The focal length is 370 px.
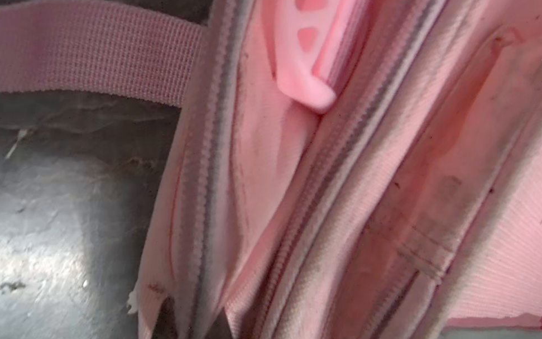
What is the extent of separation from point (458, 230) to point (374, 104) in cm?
5.2

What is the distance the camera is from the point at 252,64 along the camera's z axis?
0.093 metres

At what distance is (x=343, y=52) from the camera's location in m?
0.101

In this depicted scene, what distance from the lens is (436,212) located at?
0.434ft

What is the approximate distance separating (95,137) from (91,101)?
0.034ft

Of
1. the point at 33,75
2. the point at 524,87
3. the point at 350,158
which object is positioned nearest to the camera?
the point at 33,75

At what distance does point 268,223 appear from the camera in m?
0.114

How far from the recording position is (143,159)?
117 mm

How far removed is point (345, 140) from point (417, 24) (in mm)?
32

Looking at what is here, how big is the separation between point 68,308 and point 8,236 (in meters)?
0.034

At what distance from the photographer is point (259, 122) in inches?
3.95

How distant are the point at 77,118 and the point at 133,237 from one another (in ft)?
0.149

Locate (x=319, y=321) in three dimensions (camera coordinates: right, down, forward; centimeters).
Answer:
(1.3, 4.4, 13.3)

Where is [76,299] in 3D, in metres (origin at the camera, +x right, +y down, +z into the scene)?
(-0.065, 0.040, 0.120)

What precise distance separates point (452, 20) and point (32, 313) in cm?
14.1

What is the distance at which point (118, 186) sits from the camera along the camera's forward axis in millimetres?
115

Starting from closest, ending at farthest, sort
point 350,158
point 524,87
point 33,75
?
point 33,75 → point 350,158 → point 524,87

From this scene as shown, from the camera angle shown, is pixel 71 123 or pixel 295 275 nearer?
pixel 71 123

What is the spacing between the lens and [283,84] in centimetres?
10.0

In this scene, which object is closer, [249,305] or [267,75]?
[267,75]

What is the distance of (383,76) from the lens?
10.0cm

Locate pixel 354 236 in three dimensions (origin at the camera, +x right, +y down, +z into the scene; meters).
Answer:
(0.023, 0.017, 0.121)
